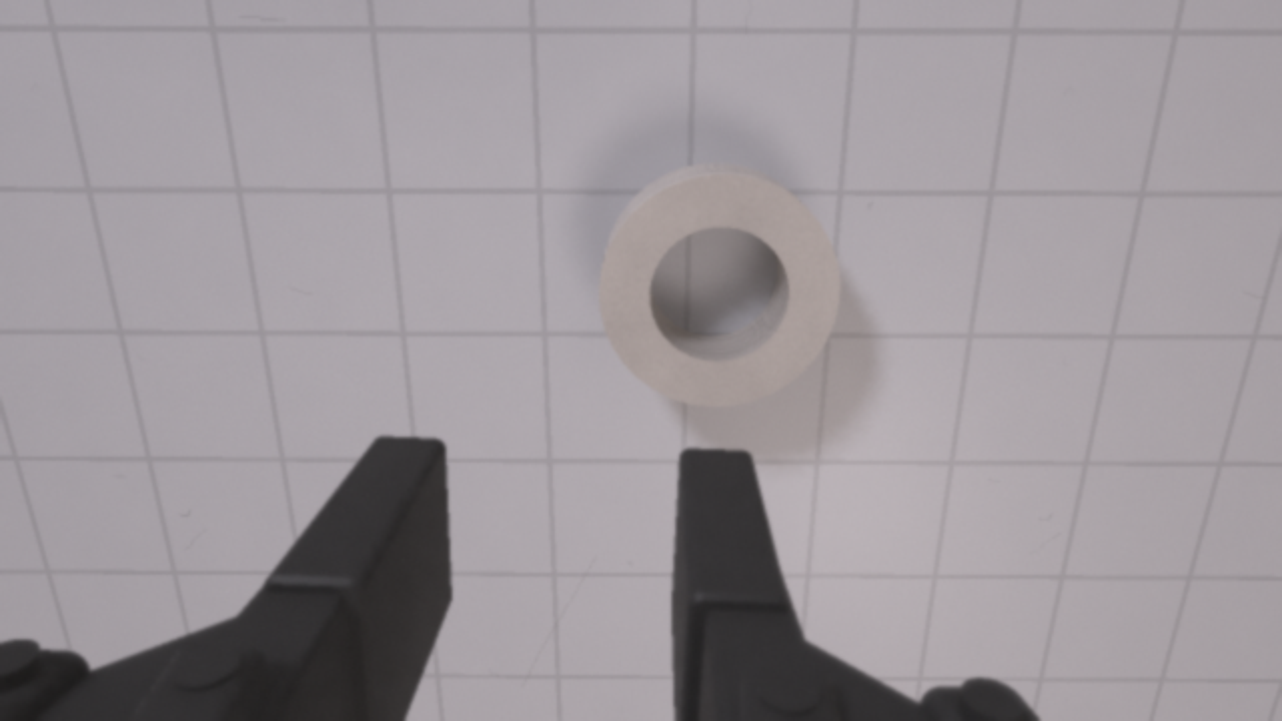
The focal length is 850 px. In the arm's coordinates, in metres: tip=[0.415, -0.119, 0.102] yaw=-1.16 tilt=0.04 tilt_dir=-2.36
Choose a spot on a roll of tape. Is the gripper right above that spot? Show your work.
Roll of tape: pixel (744, 349)
Going straight down, the gripper lands at: (601, 297)
Error right in the picture ≈ 0.034 m
Error up in the picture ≈ -0.007 m
Picture right, in the arm's axes = (cos(yaw), sin(yaw)) = (cos(-1.16), sin(-1.16)) = (0.399, -0.917)
Picture up, in the arm's axes = (-sin(yaw), cos(yaw)) = (0.917, 0.399)
Move = error right · picture right + error up · picture up = 0.034 · (0.399, -0.917) + (-0.007) · (0.917, 0.399) = (0.007, -0.034) m
Target = tip + move = (0.415, -0.119) + (0.007, -0.034) = (0.422, -0.153) m
Distance to move = √(0.007² + (-0.034)²) = 0.035 m
Lined up (within 0.02 m)? 0.035 ≥ 0.02, so no
